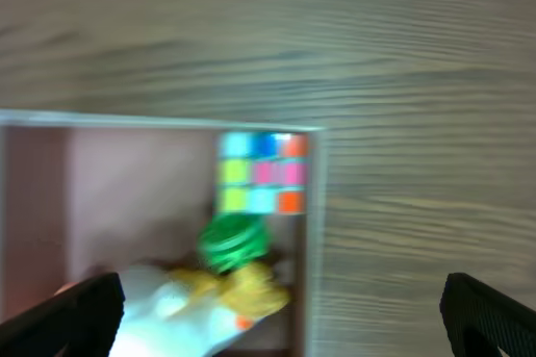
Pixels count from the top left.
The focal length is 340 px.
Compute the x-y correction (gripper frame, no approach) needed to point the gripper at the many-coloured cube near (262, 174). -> Move the gripper 0.010m to the left and 0.030m down.
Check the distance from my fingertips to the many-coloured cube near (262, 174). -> Something like 0.143m.
